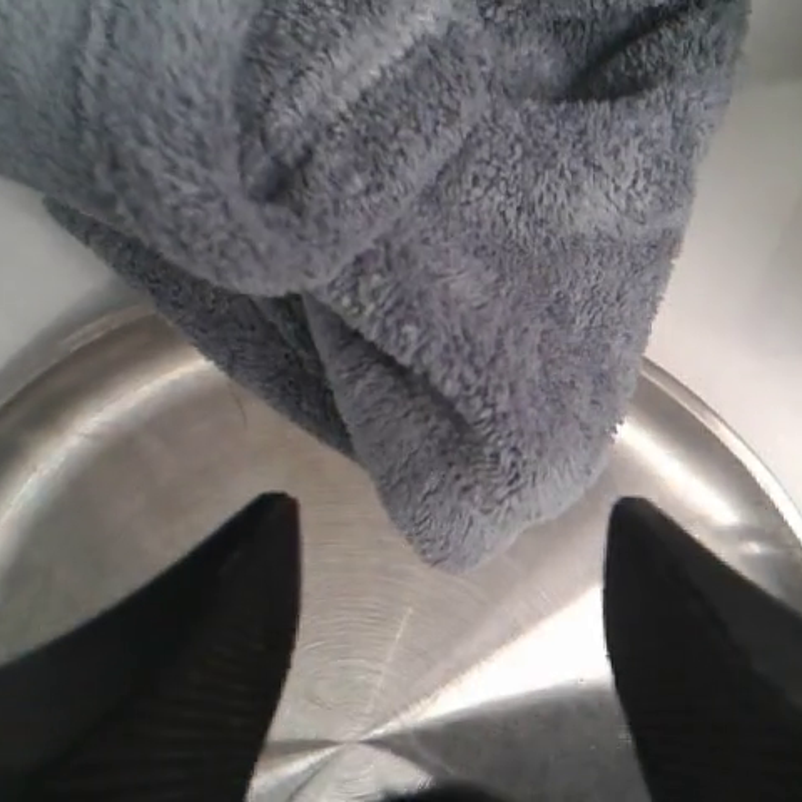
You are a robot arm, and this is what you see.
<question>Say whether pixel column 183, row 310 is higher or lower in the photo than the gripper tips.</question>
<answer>higher</answer>
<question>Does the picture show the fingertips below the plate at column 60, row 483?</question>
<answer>yes</answer>
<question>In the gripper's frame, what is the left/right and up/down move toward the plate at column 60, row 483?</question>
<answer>left: 101 mm, then down: 32 mm</answer>
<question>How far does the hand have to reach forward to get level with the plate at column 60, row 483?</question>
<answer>95 mm</answer>
